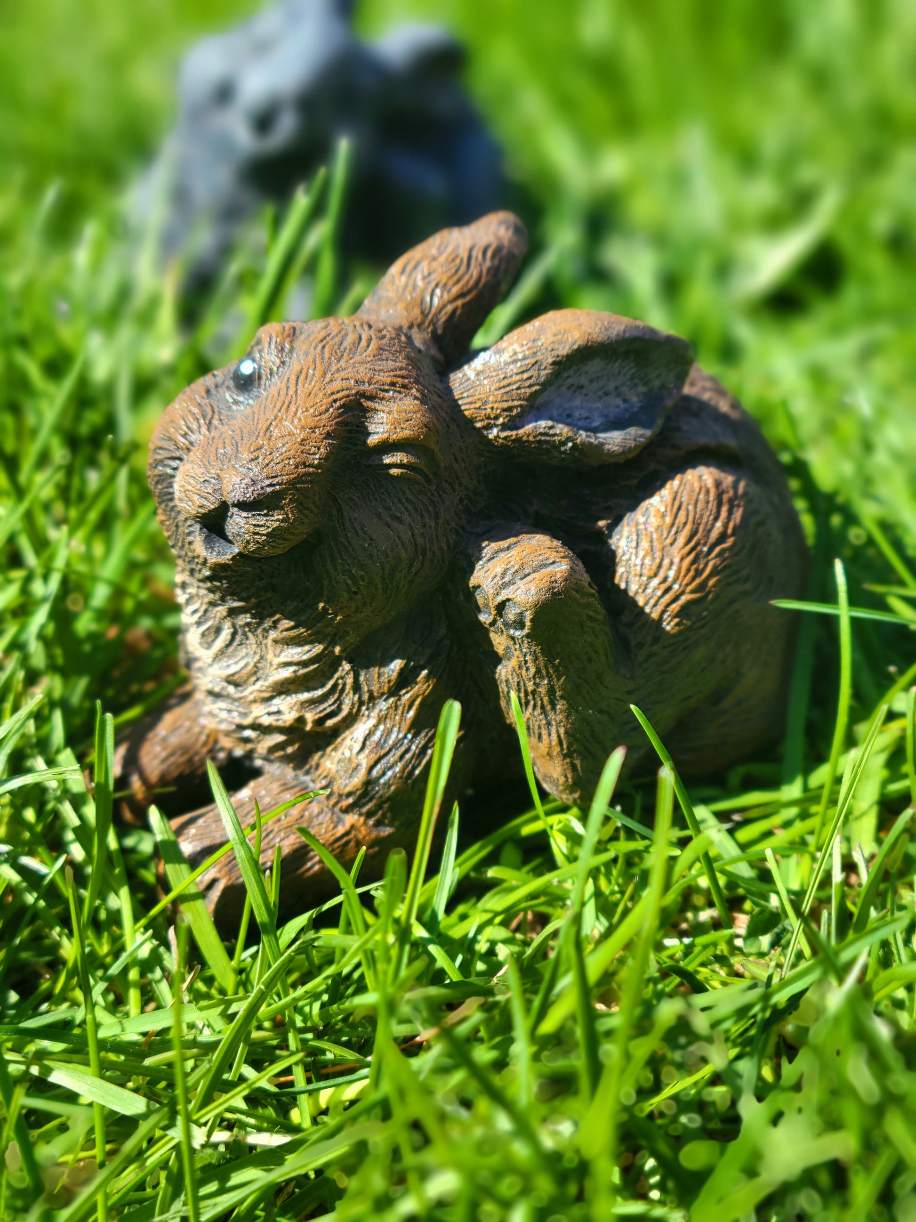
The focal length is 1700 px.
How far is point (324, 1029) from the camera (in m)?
0.306
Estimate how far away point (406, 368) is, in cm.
31.0
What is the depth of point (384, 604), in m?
0.311
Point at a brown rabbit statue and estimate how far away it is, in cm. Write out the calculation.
Location: (456, 560)
Edges: (118, 756), (763, 442)
Apparent size = √((763 − 118)² + (756 − 442)²) = 717 px
Physical size ≈ 13.5 cm
Depth = focal length × physical size / apparent size = 1700 × 13.5 / 717 = 32.0 cm
